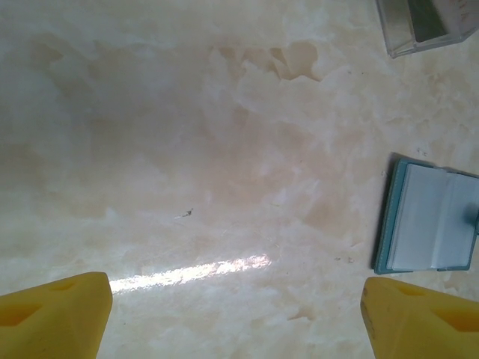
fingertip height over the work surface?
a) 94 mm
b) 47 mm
a) 94 mm
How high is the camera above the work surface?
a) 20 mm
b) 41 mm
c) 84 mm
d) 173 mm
d) 173 mm
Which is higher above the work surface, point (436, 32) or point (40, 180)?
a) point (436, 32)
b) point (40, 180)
a) point (436, 32)
